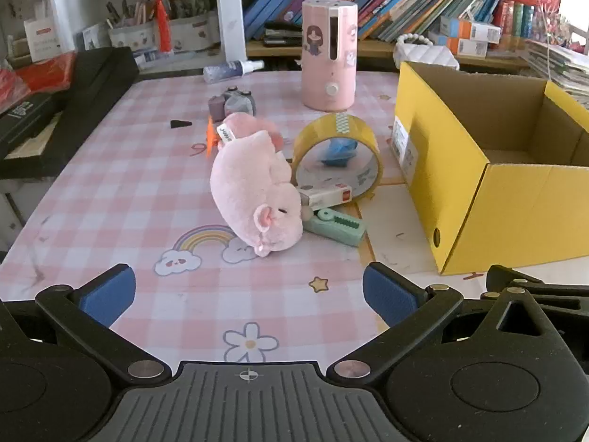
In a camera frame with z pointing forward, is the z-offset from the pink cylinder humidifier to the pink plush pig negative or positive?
negative

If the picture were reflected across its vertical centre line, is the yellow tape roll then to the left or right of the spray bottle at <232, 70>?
left

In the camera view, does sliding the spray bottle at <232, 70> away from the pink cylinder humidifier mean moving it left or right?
left

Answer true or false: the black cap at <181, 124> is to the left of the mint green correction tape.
true

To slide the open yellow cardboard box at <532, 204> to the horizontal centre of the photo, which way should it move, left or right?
left

